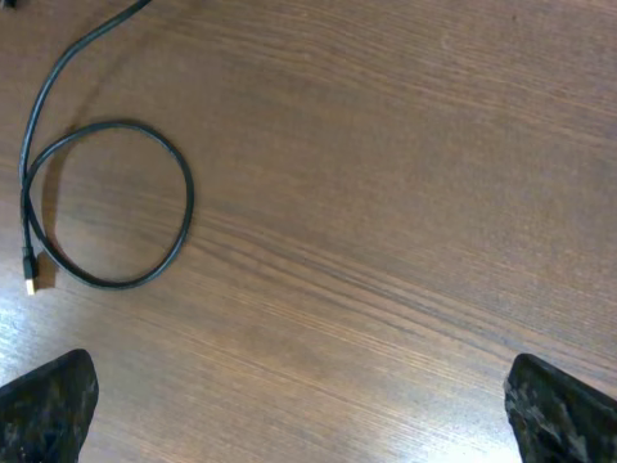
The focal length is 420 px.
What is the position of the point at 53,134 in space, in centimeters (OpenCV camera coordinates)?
(-22.2, -8.4, 35.6)

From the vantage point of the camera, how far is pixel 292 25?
33.6 centimetres

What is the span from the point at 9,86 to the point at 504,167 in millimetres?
423

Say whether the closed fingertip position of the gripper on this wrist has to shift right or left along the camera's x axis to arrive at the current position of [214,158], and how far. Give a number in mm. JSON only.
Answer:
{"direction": "left", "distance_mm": 76}

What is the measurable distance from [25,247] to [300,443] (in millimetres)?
284

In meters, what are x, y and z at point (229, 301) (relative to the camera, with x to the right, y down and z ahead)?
(-0.064, 0.057, 0.339)

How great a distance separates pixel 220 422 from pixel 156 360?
0.241 feet

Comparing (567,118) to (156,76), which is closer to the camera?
(567,118)

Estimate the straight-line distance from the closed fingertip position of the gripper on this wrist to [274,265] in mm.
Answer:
242

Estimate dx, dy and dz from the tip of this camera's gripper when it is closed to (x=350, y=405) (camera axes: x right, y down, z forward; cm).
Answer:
(3.5, 10.3, 23.4)

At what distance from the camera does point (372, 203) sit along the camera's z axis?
32.8 centimetres

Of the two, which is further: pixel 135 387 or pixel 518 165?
pixel 135 387

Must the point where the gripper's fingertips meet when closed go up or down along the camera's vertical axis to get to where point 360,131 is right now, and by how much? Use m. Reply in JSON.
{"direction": "up", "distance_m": 0.113}

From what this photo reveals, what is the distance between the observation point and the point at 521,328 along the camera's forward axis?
0.317 m

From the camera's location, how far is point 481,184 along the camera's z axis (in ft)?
1.051

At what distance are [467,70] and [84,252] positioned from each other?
1.136ft

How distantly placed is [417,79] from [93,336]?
0.340 m

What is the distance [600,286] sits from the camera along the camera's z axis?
312mm

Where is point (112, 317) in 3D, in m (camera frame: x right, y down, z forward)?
(-0.166, 0.072, 0.349)

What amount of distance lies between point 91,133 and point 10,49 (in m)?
0.110

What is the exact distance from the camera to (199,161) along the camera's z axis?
342 millimetres

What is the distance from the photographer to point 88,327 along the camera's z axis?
35.1 cm

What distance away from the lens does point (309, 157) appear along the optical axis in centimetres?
33.4

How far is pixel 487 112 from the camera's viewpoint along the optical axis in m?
0.321
